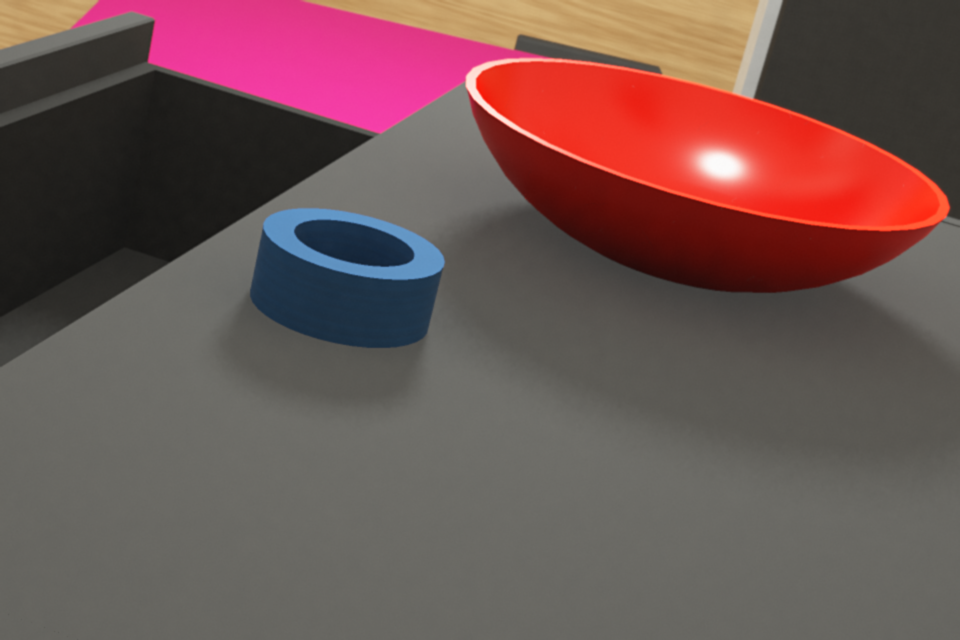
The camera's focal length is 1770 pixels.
> Relative to the camera, is the bowl near (x=701, y=163) farther off than pixel (x=730, y=82)? Answer yes or no.
no
> Depth-wise, which is further back, pixel (x=645, y=69) or pixel (x=940, y=510)?
Measured from the camera, the farther of pixel (x=645, y=69) and pixel (x=940, y=510) is pixel (x=645, y=69).
> Please determine how far apart pixel (x=645, y=69) and the bowl near (x=701, y=163) are. Measure in mm.
The estimated distance from the bowl near (x=701, y=163) to pixel (x=645, y=69) is 2118 mm.
> In three-dimensional space, how far apart are pixel (x=75, y=278) and pixel (x=940, y=510) in mm?
Between pixel (x=75, y=278) and pixel (x=940, y=510), the distance is 423 mm.
> what depth is pixel (x=323, y=180) at
Measure in mm.
The range from the camera to pixel (x=323, y=180) is 568 mm.
